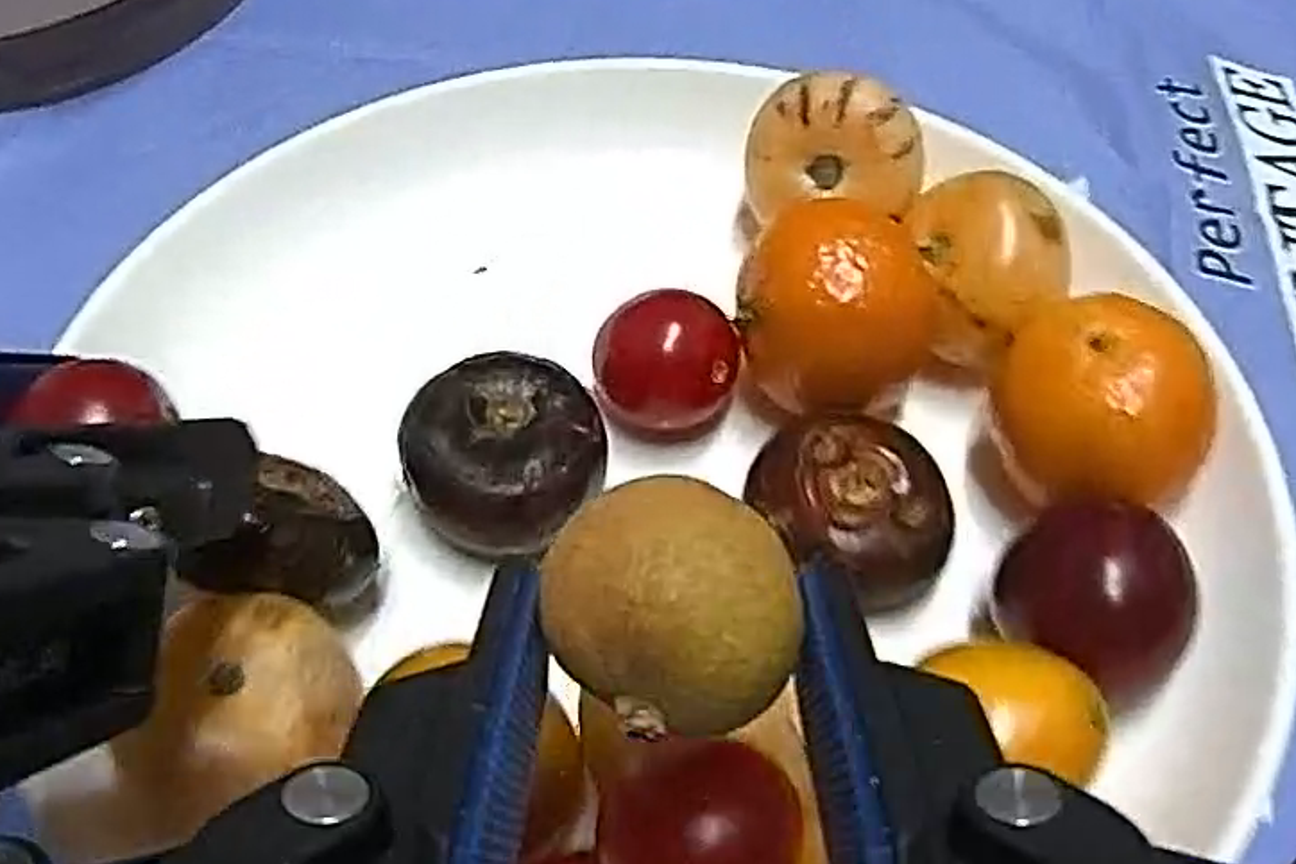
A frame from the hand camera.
Tell me the width of the tan fruit at [666, 589] in the real world.
I'd say 2.5 centimeters.

What's the straight distance from the white plate at [437, 226] over to the small red tomato at [666, 355]?
8.6 centimeters or so.

Find the true width of the small red tomato at [666, 355].
I'd estimate 3.1 centimeters.

Compute the depth of the small red tomato at [666, 355] in camera coordinates.
Estimated at 22.5 centimeters.

